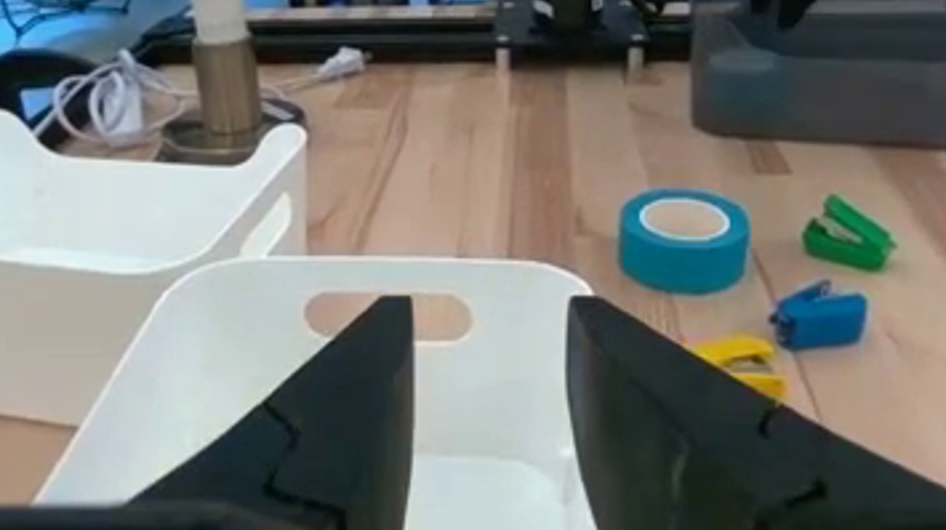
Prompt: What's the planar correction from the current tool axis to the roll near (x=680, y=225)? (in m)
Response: right by 0.118 m and down by 0.108 m

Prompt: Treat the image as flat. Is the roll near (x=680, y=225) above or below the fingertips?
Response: above

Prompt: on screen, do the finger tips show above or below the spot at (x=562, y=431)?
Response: above

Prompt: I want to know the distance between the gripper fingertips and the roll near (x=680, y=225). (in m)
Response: roughly 0.334 m

